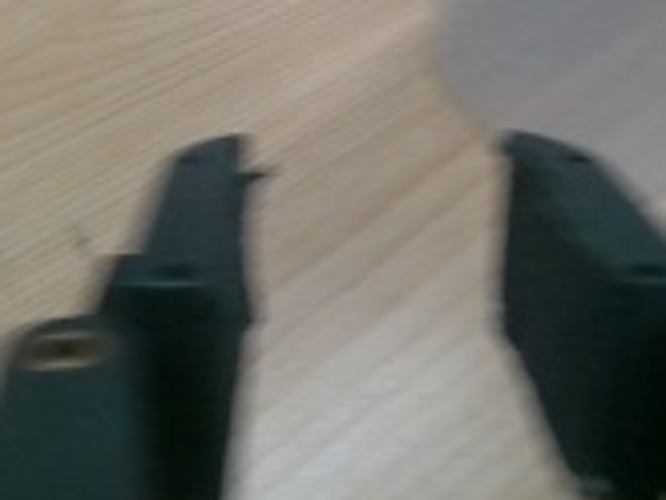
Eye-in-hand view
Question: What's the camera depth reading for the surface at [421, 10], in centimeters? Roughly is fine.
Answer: About 26 cm.

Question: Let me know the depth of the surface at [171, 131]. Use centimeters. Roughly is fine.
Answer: About 24 cm.

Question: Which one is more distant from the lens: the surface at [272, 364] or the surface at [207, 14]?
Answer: The surface at [207, 14].

